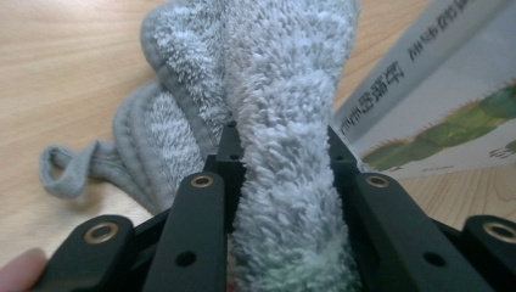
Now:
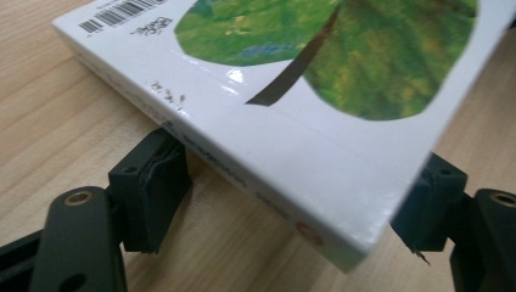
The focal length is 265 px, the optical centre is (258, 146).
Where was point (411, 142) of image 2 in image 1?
out of view
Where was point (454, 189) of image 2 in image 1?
on the gripper
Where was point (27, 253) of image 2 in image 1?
on the gripper
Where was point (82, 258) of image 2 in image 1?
on the gripper
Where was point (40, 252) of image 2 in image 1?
on the gripper
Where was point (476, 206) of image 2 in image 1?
on the gripper
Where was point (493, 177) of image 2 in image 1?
out of view
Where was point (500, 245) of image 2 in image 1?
on the gripper
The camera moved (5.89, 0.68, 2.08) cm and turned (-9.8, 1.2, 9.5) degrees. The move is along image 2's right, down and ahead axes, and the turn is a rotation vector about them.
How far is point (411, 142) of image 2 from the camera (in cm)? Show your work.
Same point in image 1: out of view, so can't triangulate
Estimated depth: about 6.7 cm
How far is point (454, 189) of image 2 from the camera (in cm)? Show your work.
Same point in image 1: it moves with the camera, so can't triangulate
Estimated depth: about 6.8 cm
